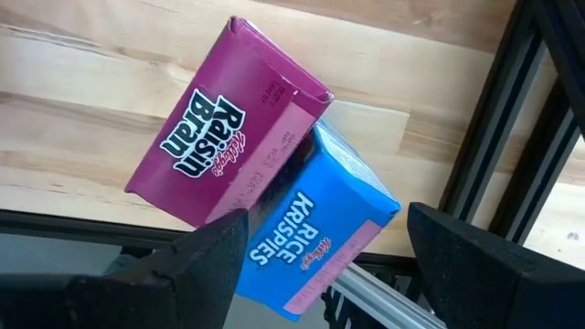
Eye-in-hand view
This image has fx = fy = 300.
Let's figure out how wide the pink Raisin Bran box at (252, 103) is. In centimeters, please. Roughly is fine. 4cm.
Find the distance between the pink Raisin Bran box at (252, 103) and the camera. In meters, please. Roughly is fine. 0.10m.
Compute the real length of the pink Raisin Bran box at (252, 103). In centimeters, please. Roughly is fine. 7cm.
